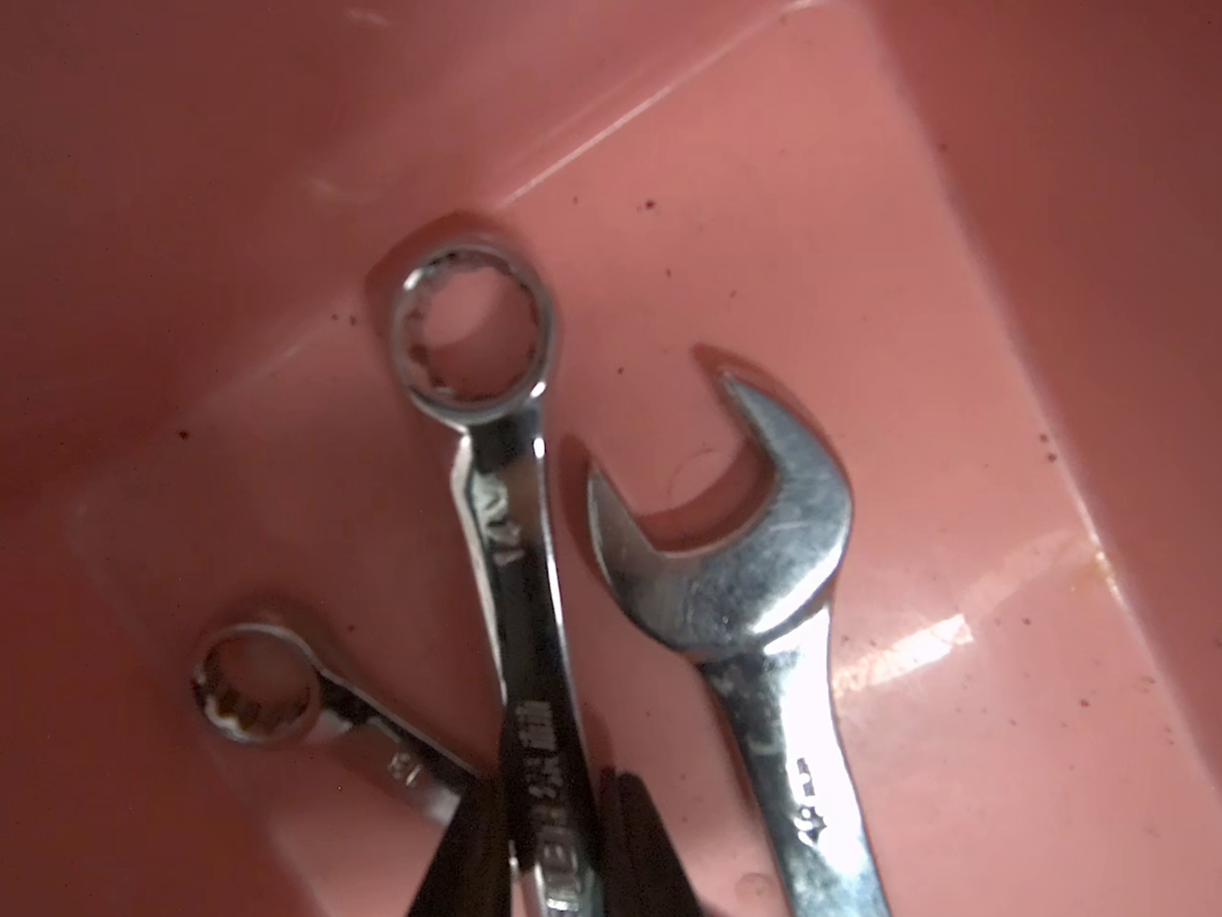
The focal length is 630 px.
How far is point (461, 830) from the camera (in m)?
0.080
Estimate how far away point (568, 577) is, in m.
0.089
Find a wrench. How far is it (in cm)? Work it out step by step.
Pixel: (502, 483)
Endpoints: (463, 235), (520, 877)
Size in pixels = √((520 − 463)² + (877 − 235)²) = 645 px
Physical size ≈ 8.2 cm
Distance = focal length × physical size / size in pixels = 630 × 8.2 / 645 = 8.0 cm
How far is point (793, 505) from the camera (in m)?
0.081
